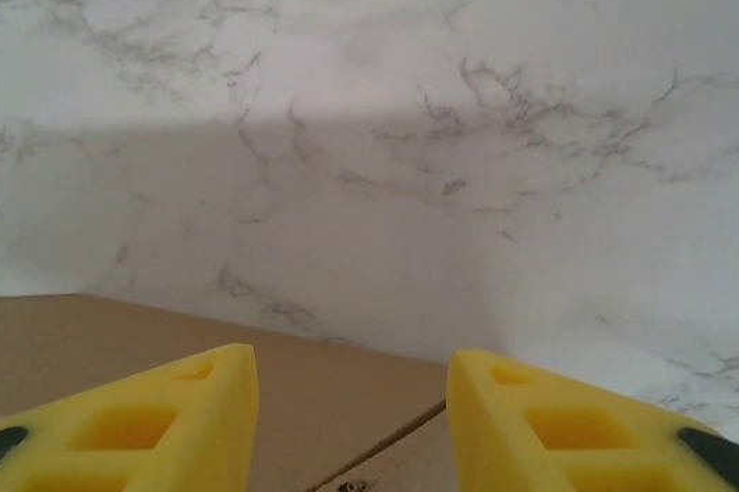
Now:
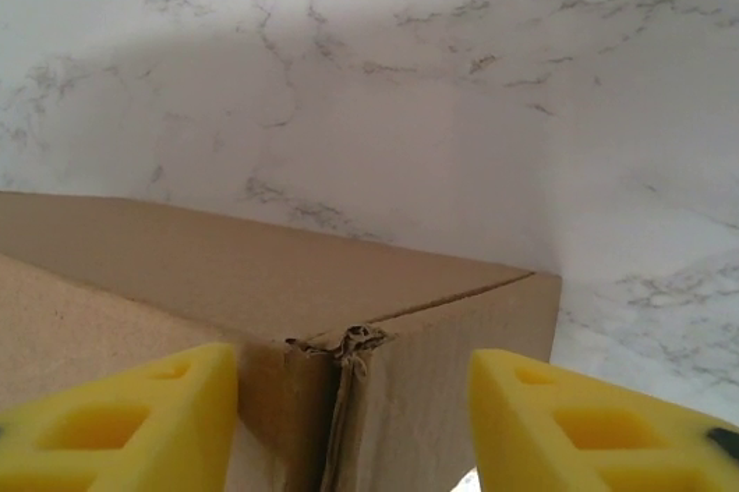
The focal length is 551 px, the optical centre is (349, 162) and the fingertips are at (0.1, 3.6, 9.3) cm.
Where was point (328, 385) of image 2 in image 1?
out of view
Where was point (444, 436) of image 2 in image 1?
out of view
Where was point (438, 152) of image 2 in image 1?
[410, 265]
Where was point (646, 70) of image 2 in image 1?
[600, 212]
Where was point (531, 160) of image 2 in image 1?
[497, 283]
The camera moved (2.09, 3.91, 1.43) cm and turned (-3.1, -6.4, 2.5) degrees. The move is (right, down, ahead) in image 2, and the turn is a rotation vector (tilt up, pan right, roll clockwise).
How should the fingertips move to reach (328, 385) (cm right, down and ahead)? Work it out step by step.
In image 1: out of view, so can't triangulate
Depth ≈ 9.3 cm
Right of the camera = (x − centre x) × depth ÷ focal length = (328 − 349) × 9.3 ÷ 551 = -0.4 cm
Down from the camera = (y − centre y) × depth ÷ focal length = (385 − 162) × 9.3 ÷ 551 = 3.8 cm
Offset = (right, down, depth) − fingertips = (-0.4, 3.8, 9.3) − (0.1, 3.6, 9.3) = (-0.5, 0.2, 0.0) cm
Between the fingers? yes
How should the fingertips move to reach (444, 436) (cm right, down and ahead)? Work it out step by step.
In image 1: out of view, so can't triangulate
Depth ≈ 12.7 cm
Right of the camera = (x − centre x) × depth ÷ focal length = (444 − 349) × 12.7 ÷ 551 = 2.2 cm
Down from the camera = (y − centre y) × depth ÷ focal length = (436 − 162) × 12.7 ÷ 551 = 6.3 cm
Offset = (right, down, depth) − fingertips = (2.2, 6.3, 12.7) − (0.1, 3.6, 9.3) = (2.1, 2.7, 3.4) cm
Between the fingers? no
